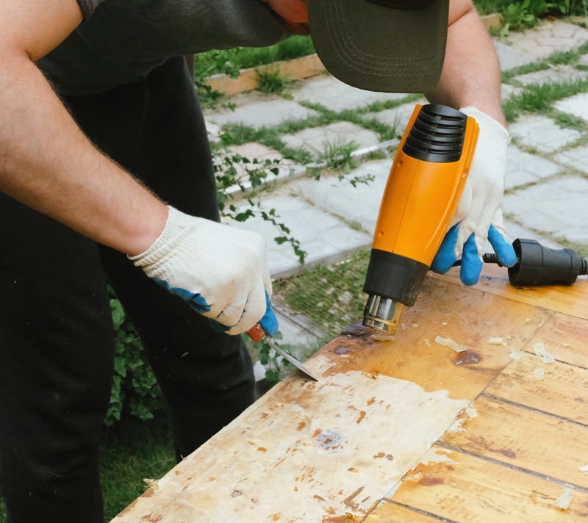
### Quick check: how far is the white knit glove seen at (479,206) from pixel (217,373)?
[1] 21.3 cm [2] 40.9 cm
[2]

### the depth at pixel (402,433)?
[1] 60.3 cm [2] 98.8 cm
[2]

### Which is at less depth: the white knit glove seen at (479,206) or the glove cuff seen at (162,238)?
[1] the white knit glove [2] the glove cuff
[2]

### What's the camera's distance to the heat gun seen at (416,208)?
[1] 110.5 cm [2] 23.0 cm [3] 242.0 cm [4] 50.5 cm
[1]

